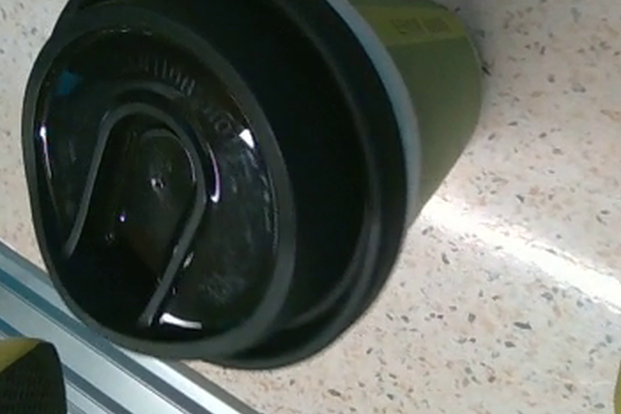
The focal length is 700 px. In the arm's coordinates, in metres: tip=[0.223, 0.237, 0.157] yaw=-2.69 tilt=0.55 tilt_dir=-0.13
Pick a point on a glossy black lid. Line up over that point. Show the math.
Glossy black lid: at (165, 197)
Spot straight below the gripper: (540, 152)
Gap right in the picture ≈ -0.048 m
Gap up in the picture ≈ 0.012 m, ignoring height (the point only appears below the landing spot because of the viewpoint)
Picture right, in the arm's axes = (cos(yaw), sin(yaw)) = (cos(-2.69), sin(-2.69)) = (-0.900, -0.436)
Picture up, in the arm's axes = (-sin(yaw), cos(yaw)) = (0.436, -0.900)
Move = gap right × picture right + gap up × picture up = -0.048 × (-0.900, -0.436) + 0.012 × (0.436, -0.900) = (0.048, 0.010) m
Target = tip + move = (0.223, 0.237) + (0.048, 0.010) = (0.271, 0.247) m
Distance to move = √(0.048² + 0.010²) = 0.049 m
Already lined up (within 0.02 m)? 0.049 ≥ 0.02, so no
